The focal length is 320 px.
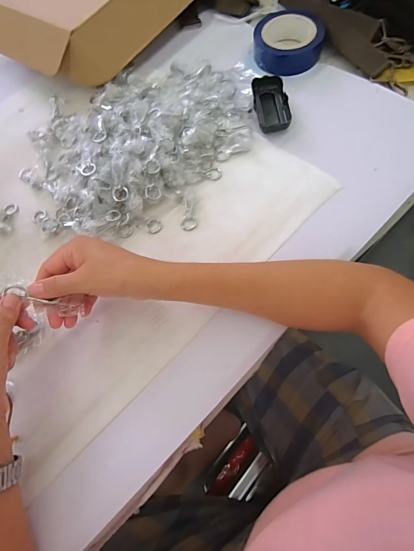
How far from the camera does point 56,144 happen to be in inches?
22.30

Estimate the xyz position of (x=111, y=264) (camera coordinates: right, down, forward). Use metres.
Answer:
(-0.101, -0.011, 0.348)

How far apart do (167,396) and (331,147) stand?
0.435m

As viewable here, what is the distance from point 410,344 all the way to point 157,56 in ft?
2.154

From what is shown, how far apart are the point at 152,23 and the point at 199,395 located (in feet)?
2.080

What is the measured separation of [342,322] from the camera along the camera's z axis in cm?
34.3

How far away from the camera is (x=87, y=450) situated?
0.369 metres

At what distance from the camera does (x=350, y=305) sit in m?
0.335

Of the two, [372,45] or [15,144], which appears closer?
[372,45]

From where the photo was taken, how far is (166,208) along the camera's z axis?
481mm

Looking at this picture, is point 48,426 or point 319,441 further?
point 319,441

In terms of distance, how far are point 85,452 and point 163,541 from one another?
0.870ft

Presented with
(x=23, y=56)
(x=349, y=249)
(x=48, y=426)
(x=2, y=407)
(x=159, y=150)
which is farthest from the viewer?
(x=23, y=56)

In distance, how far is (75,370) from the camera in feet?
1.343

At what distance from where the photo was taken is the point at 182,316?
419 millimetres

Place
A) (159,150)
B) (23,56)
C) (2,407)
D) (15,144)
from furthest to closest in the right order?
(23,56), (15,144), (159,150), (2,407)

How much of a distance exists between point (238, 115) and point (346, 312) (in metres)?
0.380

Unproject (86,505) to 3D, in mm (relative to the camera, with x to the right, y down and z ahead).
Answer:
(-128, 246, 350)

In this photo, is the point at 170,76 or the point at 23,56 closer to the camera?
the point at 170,76

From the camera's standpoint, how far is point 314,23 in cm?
55.7

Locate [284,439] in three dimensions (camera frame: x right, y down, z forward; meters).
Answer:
(0.127, 0.267, 0.520)

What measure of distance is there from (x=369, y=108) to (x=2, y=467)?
66.6 centimetres

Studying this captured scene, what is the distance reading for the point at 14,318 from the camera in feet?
1.162
